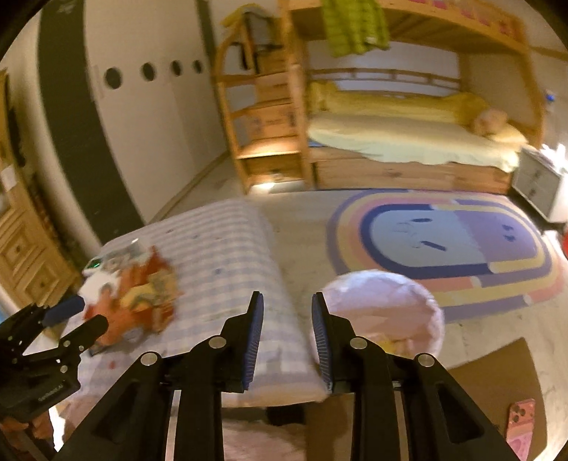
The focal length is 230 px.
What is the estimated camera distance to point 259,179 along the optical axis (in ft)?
5.330

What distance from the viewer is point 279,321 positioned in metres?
0.287

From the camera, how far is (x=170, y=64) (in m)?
1.374

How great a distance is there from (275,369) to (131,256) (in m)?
0.421

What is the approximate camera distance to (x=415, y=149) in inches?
43.57

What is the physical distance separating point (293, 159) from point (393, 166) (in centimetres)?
65.1

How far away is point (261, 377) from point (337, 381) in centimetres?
18.8

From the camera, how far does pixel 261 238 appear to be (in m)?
0.465

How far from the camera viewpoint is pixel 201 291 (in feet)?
1.072

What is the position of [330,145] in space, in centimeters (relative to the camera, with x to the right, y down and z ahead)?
(26.3, -48.6, 121.9)

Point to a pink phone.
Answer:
[520, 420]

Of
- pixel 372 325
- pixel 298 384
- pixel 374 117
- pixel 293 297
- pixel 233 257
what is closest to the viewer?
pixel 298 384

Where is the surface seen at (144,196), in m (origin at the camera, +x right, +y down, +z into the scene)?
(-0.965, -0.253, 1.355)

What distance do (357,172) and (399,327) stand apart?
1020 mm

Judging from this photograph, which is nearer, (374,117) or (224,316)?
(224,316)

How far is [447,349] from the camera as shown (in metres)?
0.502

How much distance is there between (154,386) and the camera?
5.3 centimetres

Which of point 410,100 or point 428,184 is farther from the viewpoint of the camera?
point 410,100
